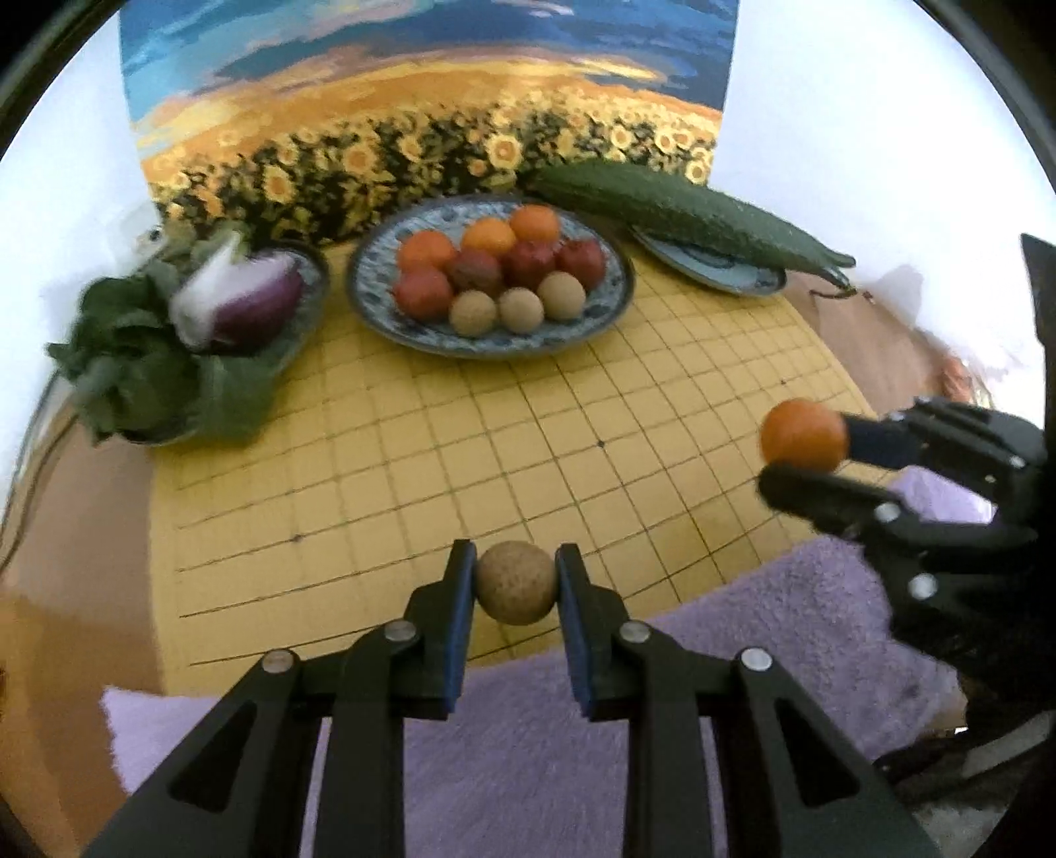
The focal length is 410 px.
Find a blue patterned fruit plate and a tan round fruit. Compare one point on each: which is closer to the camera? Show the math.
Blue patterned fruit plate: pixel (488, 339), depth ~ 20.1 cm
Tan round fruit: pixel (515, 591), depth ~ 10.3 cm
Compare the depths: 10.3 < 20.1
Answer: tan round fruit
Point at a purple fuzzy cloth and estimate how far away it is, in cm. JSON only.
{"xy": [528, 746], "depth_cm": 11.4}
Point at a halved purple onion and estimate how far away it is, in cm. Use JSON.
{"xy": [254, 306], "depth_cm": 15.6}
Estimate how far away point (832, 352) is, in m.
0.242
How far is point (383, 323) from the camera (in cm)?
19.5
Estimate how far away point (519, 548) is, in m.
0.111
